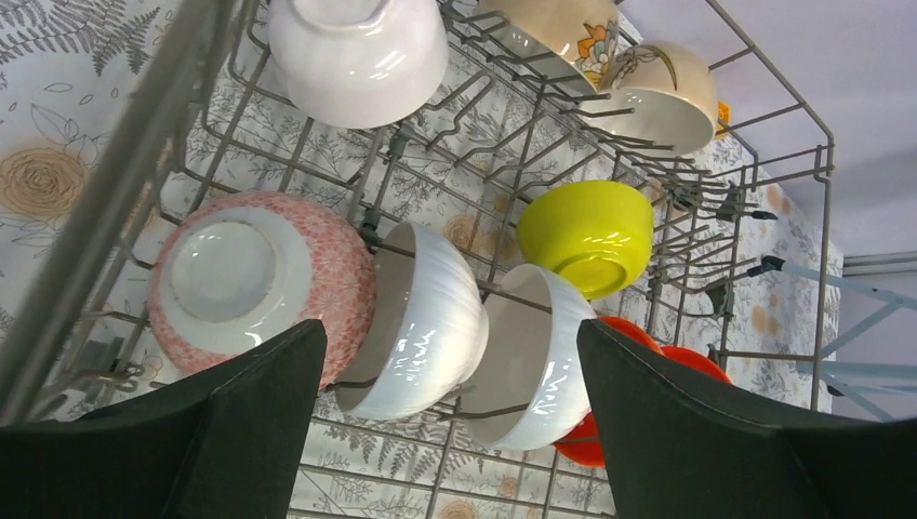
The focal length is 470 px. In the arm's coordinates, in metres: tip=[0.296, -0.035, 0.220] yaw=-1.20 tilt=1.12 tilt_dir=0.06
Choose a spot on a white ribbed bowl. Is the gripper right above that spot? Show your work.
White ribbed bowl: at (530, 373)
Going straight down, the gripper lands at: (351, 327)
Offset right in the picture ~ 0.110 m
Offset up in the picture ~ -0.026 m
Picture right, in the arm's axes = (cos(yaw), sin(yaw)) = (cos(-1.20), sin(-1.20)) = (0.362, -0.932)
Picture up, in the arm's axes = (-sin(yaw), cos(yaw)) = (0.932, 0.362)
Move = offset right * picture right + offset up * picture up = 0.110 * (0.362, -0.932) + (-0.026) * (0.932, 0.362) = (0.016, -0.112) m
New position = tip + move = (0.296, -0.035) + (0.016, -0.112) = (0.312, -0.147) m
Distance to move = sqrt(0.016**2 + (-0.112)**2) = 0.113 m
Lined up (within 0.02 m)? 0.113 >= 0.02, so no
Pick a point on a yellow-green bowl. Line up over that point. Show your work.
Yellow-green bowl: at (584, 231)
Going straight down, the gripper lands at: (351, 327)
Offset right in the picture ~ 0.176 m
Offset up in the picture ~ 0.072 m
Picture right, in the arm's axes = (cos(yaw), sin(yaw)) = (cos(-1.20), sin(-1.20)) = (0.362, -0.932)
Picture up, in the arm's axes = (-sin(yaw), cos(yaw)) = (0.932, 0.362)
Move = offset right * picture right + offset up * picture up = 0.176 * (0.362, -0.932) + 0.072 * (0.932, 0.362) = (0.131, -0.138) m
New position = tip + move = (0.296, -0.035) + (0.131, -0.138) = (0.427, -0.173) m
Distance to move = sqrt(0.131**2 + (-0.138)**2) = 0.190 m
Already lined up (within 0.02 m)? 0.190 >= 0.02, so no
